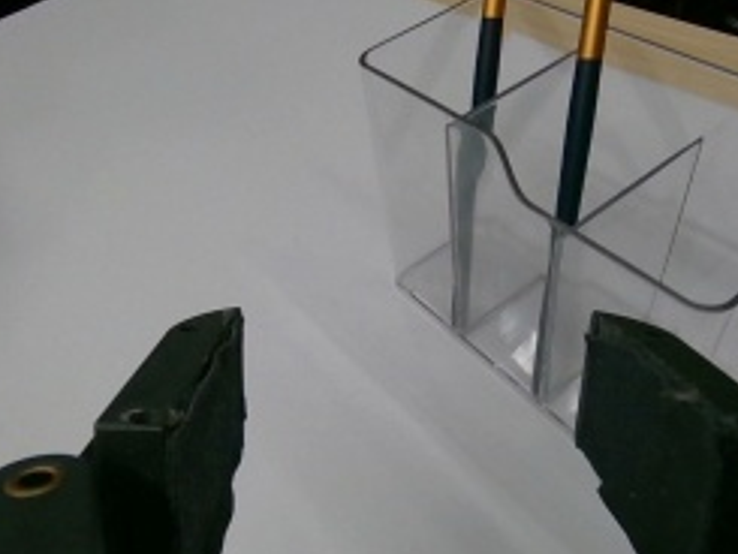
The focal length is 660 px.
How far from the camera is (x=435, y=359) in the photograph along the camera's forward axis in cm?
24.7

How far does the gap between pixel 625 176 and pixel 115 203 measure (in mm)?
251

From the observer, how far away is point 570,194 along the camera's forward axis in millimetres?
210

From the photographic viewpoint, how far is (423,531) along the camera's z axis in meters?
0.202

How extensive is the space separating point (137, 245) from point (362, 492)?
17.5 cm

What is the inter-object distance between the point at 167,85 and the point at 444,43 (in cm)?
25.5

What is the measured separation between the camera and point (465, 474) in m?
0.214

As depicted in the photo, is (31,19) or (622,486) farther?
(31,19)

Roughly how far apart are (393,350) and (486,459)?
57 mm

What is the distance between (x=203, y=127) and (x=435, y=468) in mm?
253

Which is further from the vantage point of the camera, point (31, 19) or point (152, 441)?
point (31, 19)

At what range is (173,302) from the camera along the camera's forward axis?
0.940 feet

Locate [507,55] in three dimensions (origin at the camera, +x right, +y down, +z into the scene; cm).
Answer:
(4.7, -7.6, 23.0)

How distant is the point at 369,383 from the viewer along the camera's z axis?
0.798 feet

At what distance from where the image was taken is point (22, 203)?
0.358 metres

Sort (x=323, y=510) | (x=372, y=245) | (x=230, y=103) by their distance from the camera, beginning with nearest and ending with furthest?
(x=323, y=510), (x=372, y=245), (x=230, y=103)

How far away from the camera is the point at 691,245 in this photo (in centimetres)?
21.8

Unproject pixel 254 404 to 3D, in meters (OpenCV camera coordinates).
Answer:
(-0.043, 0.048, 0.244)

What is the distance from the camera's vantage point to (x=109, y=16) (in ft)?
1.674

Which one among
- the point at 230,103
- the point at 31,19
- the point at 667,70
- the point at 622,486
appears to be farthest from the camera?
the point at 31,19

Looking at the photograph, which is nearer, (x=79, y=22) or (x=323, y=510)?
(x=323, y=510)

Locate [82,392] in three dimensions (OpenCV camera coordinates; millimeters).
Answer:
(-116, 47, 259)
